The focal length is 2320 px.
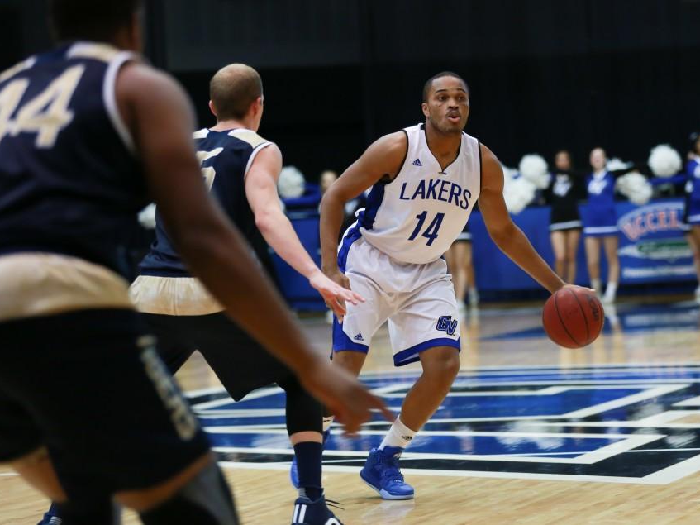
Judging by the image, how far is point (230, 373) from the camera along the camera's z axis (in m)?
8.18

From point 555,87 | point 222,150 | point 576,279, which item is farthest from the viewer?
point 555,87

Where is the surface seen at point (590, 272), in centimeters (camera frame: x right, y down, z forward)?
(307, 13, 2968)

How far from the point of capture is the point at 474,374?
57.9ft

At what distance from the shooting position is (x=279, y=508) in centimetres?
940

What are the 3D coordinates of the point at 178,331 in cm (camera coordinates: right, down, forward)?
(-62, 25, 837)

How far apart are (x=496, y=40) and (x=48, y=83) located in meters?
33.4

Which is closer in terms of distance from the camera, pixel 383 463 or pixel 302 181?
pixel 383 463

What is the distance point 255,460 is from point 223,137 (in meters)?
3.63

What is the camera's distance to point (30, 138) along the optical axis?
398 cm

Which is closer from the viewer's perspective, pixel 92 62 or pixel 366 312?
pixel 92 62

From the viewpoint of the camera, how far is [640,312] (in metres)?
26.1

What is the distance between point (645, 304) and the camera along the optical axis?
1120 inches

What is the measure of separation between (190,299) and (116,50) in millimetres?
4009

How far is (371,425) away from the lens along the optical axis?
44.4 ft

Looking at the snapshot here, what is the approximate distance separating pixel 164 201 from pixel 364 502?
19.3 feet

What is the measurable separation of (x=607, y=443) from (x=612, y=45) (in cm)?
2547

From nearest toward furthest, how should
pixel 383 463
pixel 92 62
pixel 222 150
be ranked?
1. pixel 92 62
2. pixel 222 150
3. pixel 383 463

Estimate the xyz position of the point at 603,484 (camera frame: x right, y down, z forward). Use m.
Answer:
(1.04, 0.91, 9.49)

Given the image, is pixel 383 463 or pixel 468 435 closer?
pixel 383 463

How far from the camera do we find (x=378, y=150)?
33.3ft

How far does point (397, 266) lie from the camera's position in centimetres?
1040

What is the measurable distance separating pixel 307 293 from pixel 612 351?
45.7 ft
